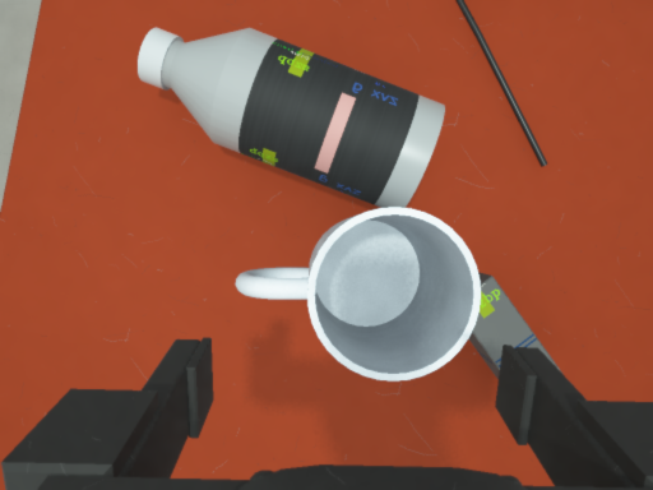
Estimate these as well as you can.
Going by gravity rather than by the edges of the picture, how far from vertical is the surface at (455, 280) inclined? 0°
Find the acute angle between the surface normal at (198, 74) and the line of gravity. 34°
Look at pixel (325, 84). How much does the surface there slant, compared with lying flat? 21°
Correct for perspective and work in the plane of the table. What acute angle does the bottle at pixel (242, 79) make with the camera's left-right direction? 21°
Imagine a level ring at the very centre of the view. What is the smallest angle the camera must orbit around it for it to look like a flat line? 88°
